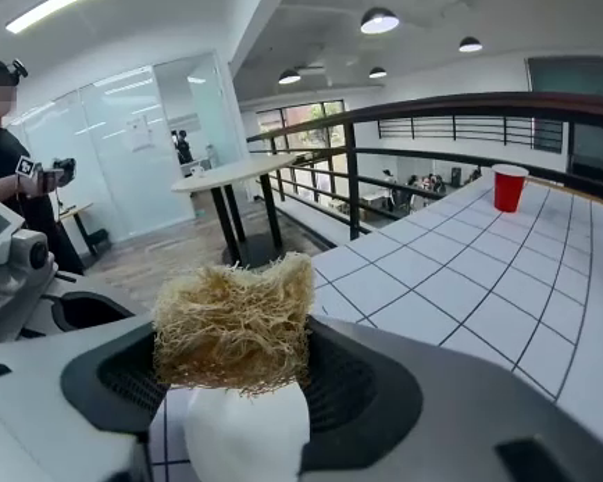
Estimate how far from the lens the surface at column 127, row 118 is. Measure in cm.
The surface at column 127, row 118 is at a depth of 195.8cm.

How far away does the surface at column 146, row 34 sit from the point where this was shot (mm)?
The camera is separated from the surface at column 146, row 34 by 1553mm.

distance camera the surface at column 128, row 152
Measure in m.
Seen from the camera, the surface at column 128, row 152 lies at a depth of 2.146m.

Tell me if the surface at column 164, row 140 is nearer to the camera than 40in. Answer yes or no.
no

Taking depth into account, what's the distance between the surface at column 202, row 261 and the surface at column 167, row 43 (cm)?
As the crow flies, the surface at column 202, row 261 to the surface at column 167, row 43 is 306.9cm.

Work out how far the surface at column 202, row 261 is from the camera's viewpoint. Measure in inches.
In camera coordinates, the surface at column 202, row 261 has a depth of 72.8in.

